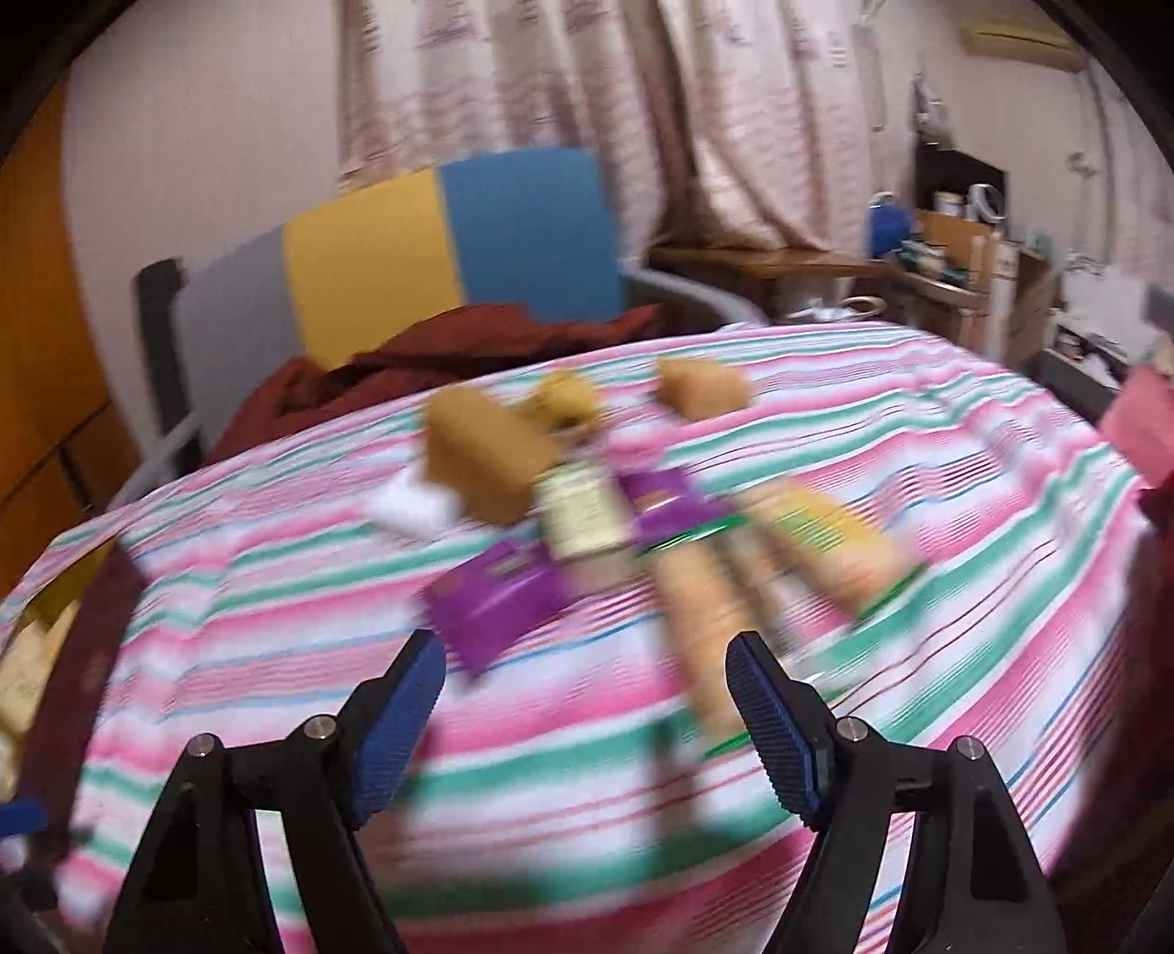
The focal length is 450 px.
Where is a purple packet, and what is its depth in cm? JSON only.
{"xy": [507, 591], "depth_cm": 18.5}
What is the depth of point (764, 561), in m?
0.195
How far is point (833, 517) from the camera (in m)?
0.206
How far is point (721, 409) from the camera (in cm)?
33.9
